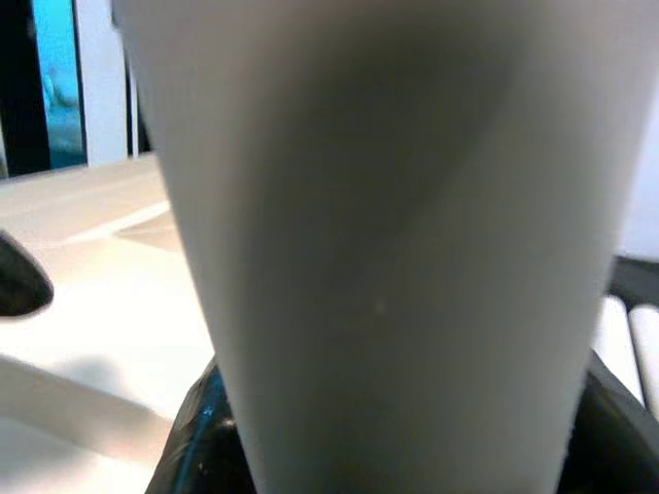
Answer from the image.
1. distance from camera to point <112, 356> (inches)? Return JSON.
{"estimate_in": 7.9}
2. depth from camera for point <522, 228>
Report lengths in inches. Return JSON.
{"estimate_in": 1.6}
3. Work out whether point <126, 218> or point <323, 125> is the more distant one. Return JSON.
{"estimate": "point <126, 218>"}
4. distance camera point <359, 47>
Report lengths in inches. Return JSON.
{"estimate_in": 1.4}
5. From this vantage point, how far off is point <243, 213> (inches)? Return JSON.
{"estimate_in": 1.7}
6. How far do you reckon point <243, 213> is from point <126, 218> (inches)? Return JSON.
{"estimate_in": 13.1}
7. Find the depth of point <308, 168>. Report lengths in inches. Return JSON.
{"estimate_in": 1.6}
